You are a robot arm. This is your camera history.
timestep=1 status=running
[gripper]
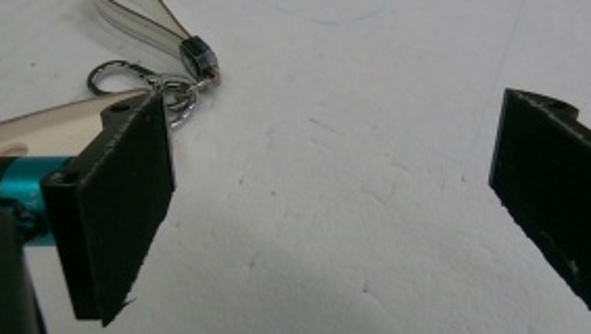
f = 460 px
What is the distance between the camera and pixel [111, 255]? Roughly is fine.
0.08 metres or so.
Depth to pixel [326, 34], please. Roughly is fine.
It's about 0.23 metres away.
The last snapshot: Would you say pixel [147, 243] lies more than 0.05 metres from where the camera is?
yep
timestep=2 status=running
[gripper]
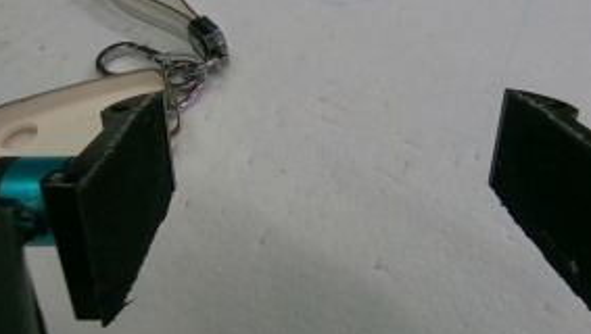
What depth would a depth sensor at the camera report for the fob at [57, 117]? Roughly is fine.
The fob at [57, 117] sits about 0.16 metres away.
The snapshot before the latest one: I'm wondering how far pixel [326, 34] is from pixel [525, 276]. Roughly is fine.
About 0.14 metres apart.
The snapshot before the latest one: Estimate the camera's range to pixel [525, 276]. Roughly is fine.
Pixel [525, 276] sits about 0.15 metres away.
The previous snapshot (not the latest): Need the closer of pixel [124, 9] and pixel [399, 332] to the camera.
Pixel [399, 332] is nearer.
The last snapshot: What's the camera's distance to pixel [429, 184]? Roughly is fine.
Pixel [429, 184] sits about 0.16 metres away.
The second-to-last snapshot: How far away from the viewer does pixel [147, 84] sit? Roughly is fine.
0.19 metres or so.
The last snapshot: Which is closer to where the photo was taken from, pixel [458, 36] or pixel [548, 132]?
Going with pixel [548, 132].
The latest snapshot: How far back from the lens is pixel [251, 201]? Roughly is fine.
Roughly 0.16 metres.
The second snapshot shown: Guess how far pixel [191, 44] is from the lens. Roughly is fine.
Pixel [191, 44] sits about 0.19 metres away.
